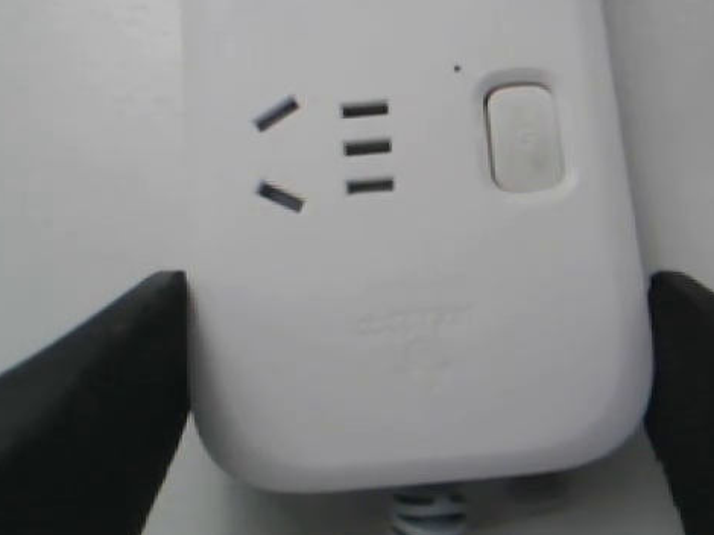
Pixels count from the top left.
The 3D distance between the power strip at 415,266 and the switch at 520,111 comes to 1 inch.
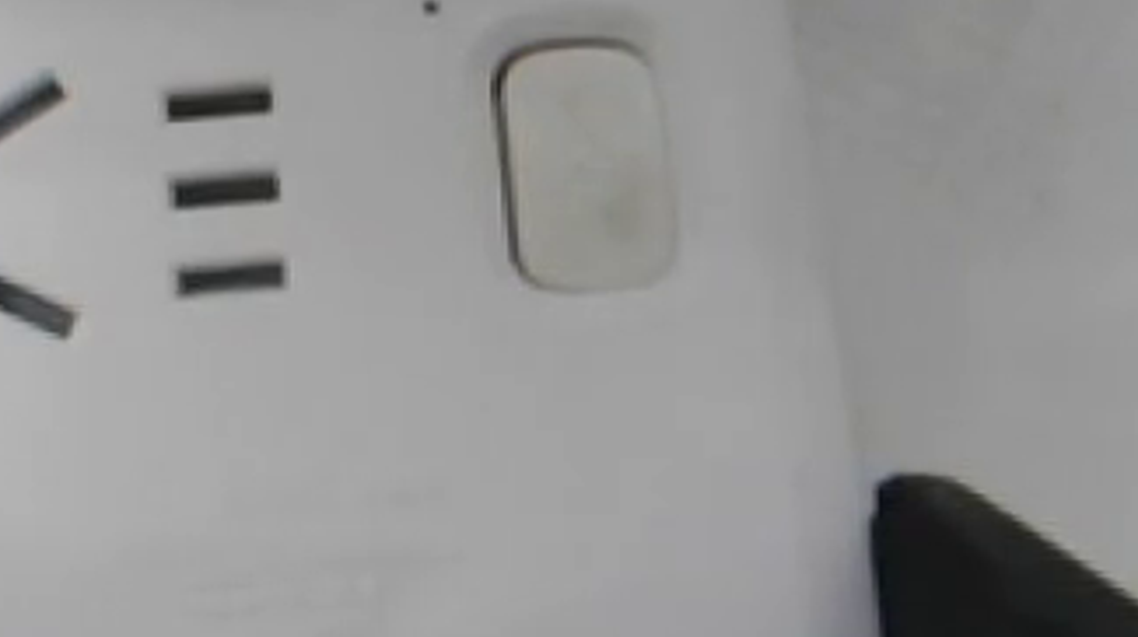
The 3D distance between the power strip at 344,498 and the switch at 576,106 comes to 1 inch.
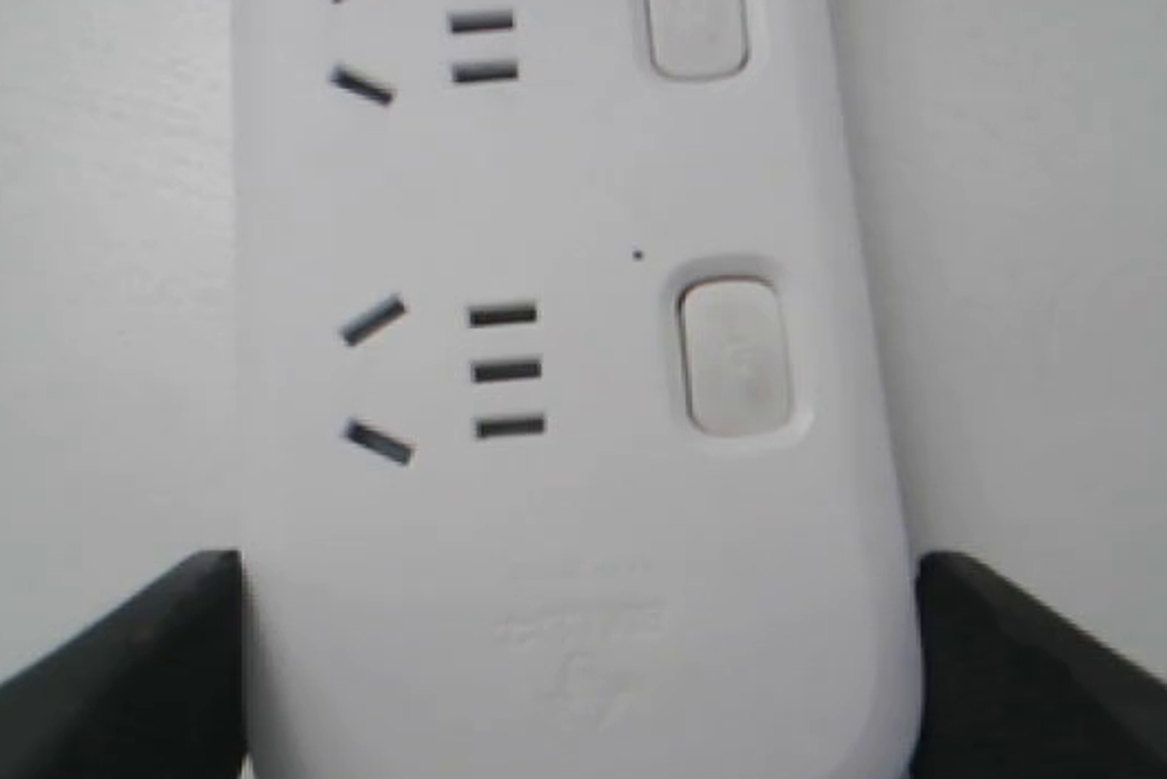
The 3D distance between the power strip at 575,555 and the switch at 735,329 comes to 1 inch.
